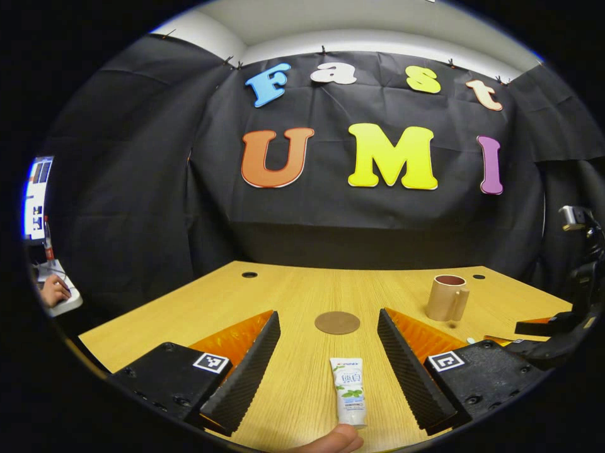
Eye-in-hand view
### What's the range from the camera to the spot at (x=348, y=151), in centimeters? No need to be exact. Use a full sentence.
The spot at (x=348, y=151) appears at a camera distance of 67 centimeters.

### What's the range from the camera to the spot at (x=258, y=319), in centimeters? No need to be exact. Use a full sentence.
The spot at (x=258, y=319) appears at a camera distance of 13 centimeters.

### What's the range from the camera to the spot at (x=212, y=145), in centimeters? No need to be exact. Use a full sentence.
The spot at (x=212, y=145) appears at a camera distance of 71 centimeters.

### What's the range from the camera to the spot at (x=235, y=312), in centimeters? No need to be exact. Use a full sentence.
The spot at (x=235, y=312) appears at a camera distance of 37 centimeters.

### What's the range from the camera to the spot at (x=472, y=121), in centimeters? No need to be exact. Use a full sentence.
The spot at (x=472, y=121) appears at a camera distance of 52 centimeters.

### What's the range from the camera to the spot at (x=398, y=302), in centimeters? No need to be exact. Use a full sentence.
The spot at (x=398, y=302) appears at a camera distance of 41 centimeters.

